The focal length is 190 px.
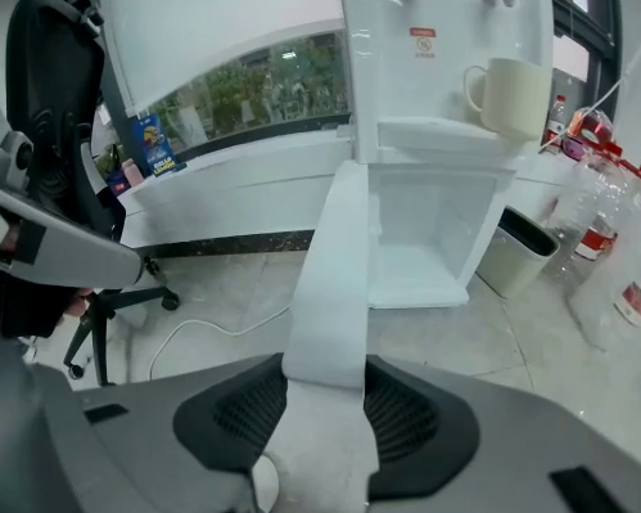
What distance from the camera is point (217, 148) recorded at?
31.19 inches

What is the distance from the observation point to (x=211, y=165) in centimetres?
57.4

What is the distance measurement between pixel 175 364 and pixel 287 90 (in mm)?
1120

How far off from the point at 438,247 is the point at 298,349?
1.947 ft

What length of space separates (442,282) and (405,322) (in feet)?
0.499

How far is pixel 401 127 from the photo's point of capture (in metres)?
0.210

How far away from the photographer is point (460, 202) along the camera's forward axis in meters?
0.402

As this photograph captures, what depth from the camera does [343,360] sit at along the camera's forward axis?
0.308ft

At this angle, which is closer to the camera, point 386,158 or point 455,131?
point 455,131

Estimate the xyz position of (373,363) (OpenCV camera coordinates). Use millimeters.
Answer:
(27, 54, 89)

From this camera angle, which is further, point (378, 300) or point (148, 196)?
point (148, 196)

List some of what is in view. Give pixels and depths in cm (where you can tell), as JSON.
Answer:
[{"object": "water dispenser", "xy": [450, 117]}, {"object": "cabinet door", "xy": [334, 271], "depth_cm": 12.6}]

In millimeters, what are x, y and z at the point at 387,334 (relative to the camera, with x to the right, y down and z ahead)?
(174, 205, 469)

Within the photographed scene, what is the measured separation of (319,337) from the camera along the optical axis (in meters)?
0.102

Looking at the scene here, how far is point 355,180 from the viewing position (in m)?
0.216

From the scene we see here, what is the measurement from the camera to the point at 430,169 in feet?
0.832

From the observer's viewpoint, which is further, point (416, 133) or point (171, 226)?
point (171, 226)

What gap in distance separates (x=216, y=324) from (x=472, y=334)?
2.508ft
